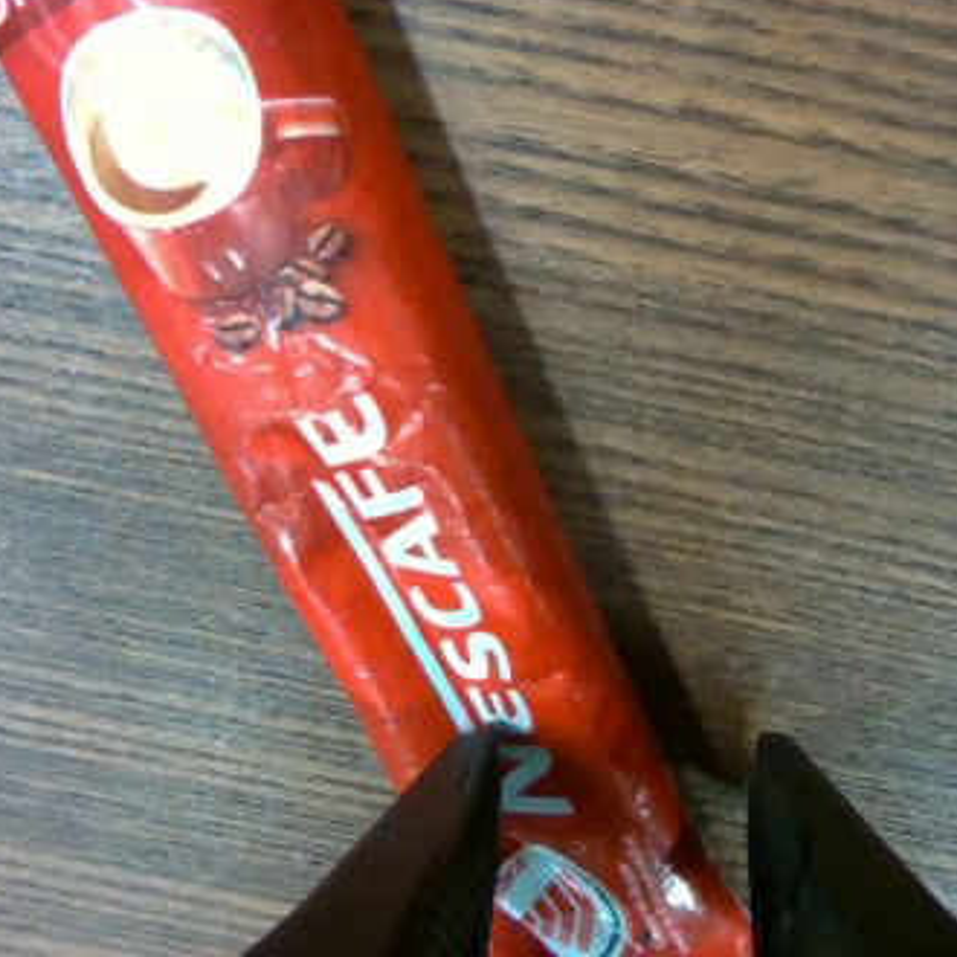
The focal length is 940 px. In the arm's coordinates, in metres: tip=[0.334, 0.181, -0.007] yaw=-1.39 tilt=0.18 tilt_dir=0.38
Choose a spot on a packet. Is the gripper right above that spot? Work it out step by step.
Packet: at (163, 18)
Where the gripper would land: (620, 777)
Error right in the picture: about -0.036 m
Error up in the picture: about 0.071 m
Picture right, in the arm's axes = (cos(yaw), sin(yaw)) = (cos(-1.39), sin(-1.39)) = (0.180, -0.984)
Picture up, in the arm's axes = (-sin(yaw), cos(yaw)) = (0.984, 0.180)
Move = error right * picture right + error up * picture up = -0.036 * (0.180, -0.984) + 0.071 * (0.984, 0.180) = (0.063, 0.048) m
New position = tip + move = (0.334, 0.181) + (0.063, 0.048) = (0.397, 0.229) m
Distance to move = sqrt(0.063^2 + 0.048^2) = 0.079 m
Lined up (within 0.02 m)? 0.079 >= 0.02, so no
